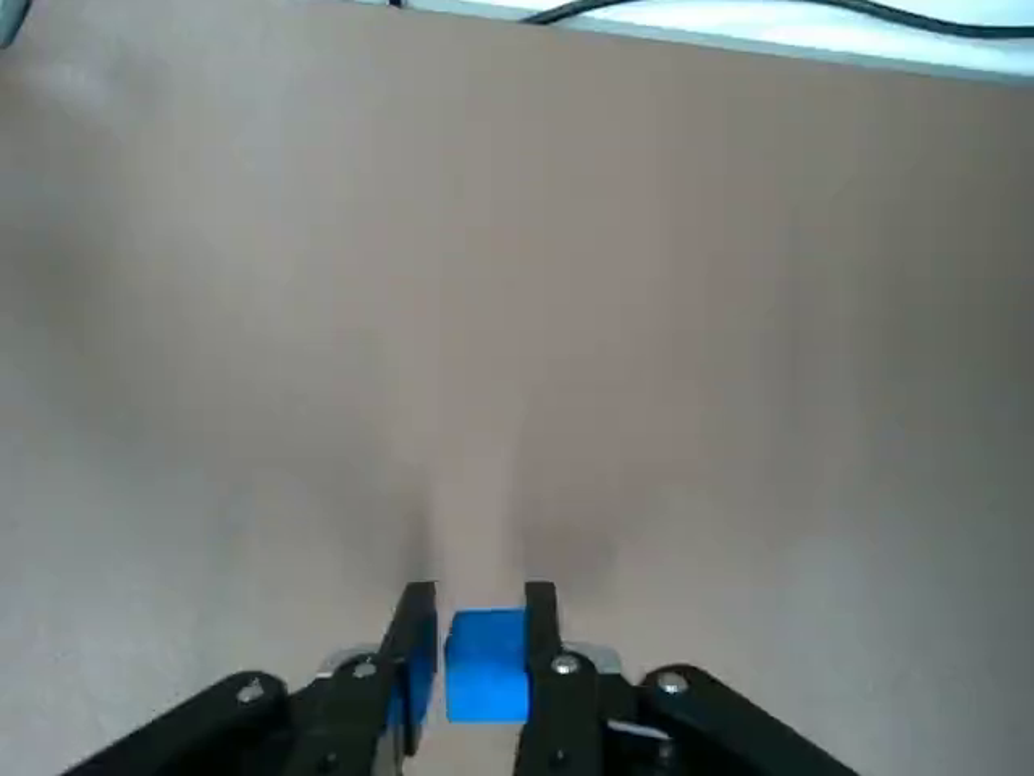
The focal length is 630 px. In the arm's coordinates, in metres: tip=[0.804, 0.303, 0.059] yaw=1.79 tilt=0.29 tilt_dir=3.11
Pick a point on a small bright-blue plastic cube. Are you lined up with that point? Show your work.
Small bright-blue plastic cube: pixel (485, 662)
Going straight down, the gripper lands at: (484, 609)
Error right in the image ≈ -0.001 m
Error up in the image ≈ -0.008 m
Image right, in the arm's axes = (cos(yaw), sin(yaw)) = (cos(1.79), sin(1.79)) = (-0.217, 0.976)
Image up, in the arm's axes = (-sin(yaw), cos(yaw)) = (-0.976, -0.217)
Move = error right · image right + error up · image up = -0.001 · (-0.217, 0.976) + (-0.008) · (-0.976, -0.217) = (0.008, 0.001) m
Goal = tip + move = (0.804, 0.303) + (0.008, 0.001) = (0.812, 0.304) m
Length of the move = √(0.008² + 0.001²) = 0.008 m
Lined up (within 0.02 m)? 0.008 < 0.02, so yes
